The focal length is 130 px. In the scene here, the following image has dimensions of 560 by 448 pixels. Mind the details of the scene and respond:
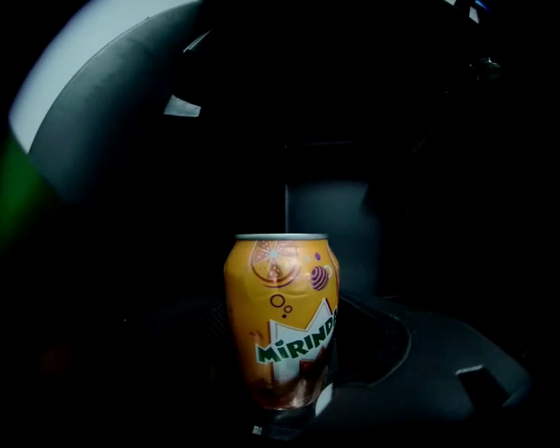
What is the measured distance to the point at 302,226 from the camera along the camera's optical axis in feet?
0.96

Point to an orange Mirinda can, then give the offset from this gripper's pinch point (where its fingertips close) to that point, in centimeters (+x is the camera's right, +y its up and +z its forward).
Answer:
(283,320), offset (0.7, 0.9, -5.4)

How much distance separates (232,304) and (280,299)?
0.092 feet

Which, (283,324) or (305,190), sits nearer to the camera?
(283,324)

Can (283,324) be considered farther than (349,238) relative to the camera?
No

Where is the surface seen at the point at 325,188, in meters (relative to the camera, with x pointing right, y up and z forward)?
(0.097, 0.081, 0.286)

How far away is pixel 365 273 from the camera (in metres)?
0.25

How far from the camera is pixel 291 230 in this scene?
0.971ft

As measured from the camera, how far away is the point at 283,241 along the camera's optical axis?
61 millimetres

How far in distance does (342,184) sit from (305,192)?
0.282 feet

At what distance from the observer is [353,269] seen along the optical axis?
26.1 cm

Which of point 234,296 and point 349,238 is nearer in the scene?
point 234,296

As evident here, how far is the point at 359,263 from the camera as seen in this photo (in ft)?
0.85

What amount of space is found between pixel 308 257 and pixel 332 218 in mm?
241

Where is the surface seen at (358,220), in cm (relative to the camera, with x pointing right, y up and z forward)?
(16.6, 0.9, 26.5)

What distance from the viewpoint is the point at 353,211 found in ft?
0.88

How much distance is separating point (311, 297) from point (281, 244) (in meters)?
0.03

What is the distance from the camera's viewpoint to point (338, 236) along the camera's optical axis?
27.5 centimetres
